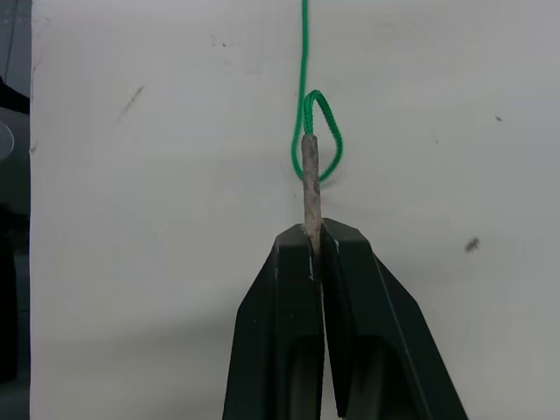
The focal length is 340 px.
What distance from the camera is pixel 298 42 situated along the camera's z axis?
147 mm

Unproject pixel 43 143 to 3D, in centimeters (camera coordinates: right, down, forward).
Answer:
(-9.6, -2.5, 13.7)

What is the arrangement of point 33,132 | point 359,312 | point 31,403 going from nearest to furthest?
point 359,312 < point 31,403 < point 33,132

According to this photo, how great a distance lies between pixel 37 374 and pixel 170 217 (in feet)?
0.215

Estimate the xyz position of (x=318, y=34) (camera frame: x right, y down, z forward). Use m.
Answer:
(0.016, -0.074, 0.147)

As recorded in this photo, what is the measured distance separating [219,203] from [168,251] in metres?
0.025

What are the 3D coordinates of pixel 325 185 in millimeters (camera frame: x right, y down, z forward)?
(16, -8, 126)

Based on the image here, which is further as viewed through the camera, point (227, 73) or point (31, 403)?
point (227, 73)

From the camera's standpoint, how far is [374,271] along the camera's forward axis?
69mm

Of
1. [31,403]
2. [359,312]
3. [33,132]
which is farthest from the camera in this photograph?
[33,132]

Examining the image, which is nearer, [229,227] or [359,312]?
[359,312]

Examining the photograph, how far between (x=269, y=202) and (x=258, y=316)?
0.064m

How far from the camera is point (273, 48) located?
0.147 m

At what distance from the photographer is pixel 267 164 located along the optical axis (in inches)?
5.12

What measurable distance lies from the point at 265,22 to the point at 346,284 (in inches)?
5.15

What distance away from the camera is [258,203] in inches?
4.94

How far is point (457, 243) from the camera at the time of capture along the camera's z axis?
0.399ft

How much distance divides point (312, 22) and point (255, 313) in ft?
0.437

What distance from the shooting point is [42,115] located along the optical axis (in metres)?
0.141

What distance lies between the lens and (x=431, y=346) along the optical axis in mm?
60

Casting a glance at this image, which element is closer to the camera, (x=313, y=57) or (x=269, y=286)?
(x=269, y=286)

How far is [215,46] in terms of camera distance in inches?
5.86

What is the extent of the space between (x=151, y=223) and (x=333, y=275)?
0.079 m
